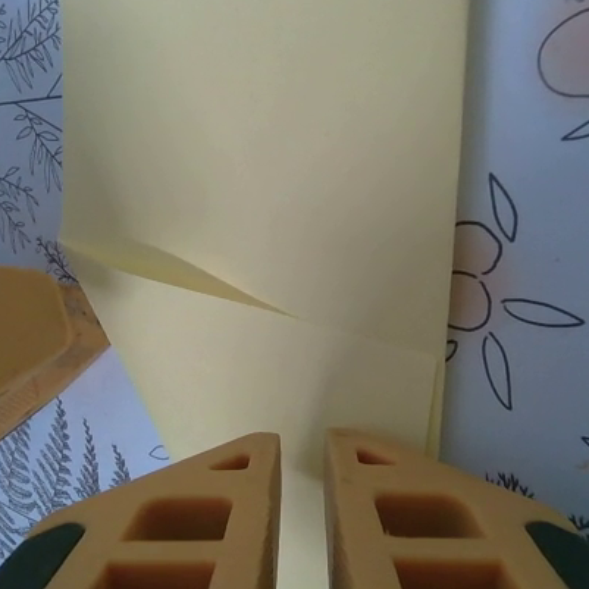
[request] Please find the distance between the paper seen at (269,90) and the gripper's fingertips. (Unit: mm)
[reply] 62
